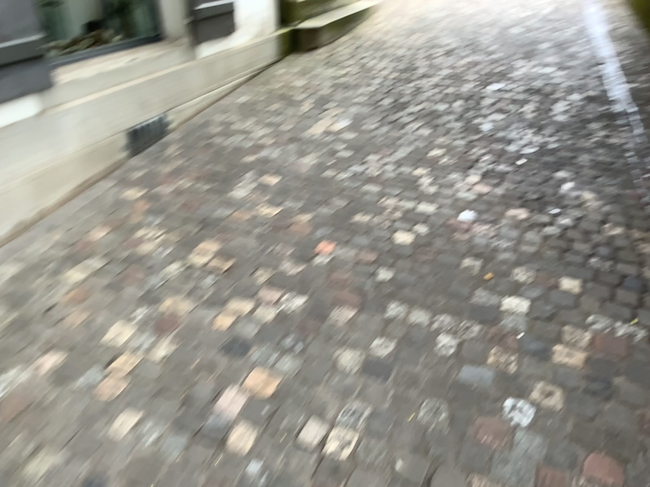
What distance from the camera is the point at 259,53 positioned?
4355 millimetres

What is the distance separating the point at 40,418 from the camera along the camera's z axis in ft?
5.36

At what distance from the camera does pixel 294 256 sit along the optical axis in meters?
2.32

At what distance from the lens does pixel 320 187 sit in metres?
2.82

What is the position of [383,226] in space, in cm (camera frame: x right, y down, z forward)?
(30, -8, 252)

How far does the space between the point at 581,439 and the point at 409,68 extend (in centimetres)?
378

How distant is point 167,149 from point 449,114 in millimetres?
1898

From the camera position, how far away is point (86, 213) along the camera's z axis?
105 inches

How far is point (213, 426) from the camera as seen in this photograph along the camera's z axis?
5.25 feet

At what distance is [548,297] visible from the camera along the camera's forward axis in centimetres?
209

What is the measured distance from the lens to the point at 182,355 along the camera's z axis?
1.85m

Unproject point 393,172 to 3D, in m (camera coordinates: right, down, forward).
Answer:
(0.41, -0.39, 2.97)

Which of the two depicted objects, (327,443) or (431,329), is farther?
(431,329)

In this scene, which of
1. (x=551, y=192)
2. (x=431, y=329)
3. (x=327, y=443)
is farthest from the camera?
(x=551, y=192)

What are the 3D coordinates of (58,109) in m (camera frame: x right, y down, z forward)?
(-1.29, -0.66, 2.65)

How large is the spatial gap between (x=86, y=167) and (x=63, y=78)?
1.49 feet

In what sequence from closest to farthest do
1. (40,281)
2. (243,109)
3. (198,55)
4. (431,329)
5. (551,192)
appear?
1. (431,329)
2. (40,281)
3. (551,192)
4. (198,55)
5. (243,109)

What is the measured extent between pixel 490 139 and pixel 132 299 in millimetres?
2364

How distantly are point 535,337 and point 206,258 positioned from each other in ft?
4.41

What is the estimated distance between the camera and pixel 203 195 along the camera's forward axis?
9.09 ft

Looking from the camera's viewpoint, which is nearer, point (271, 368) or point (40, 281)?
point (271, 368)

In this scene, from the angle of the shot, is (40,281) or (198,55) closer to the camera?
(40,281)

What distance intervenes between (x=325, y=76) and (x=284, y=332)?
3183 mm
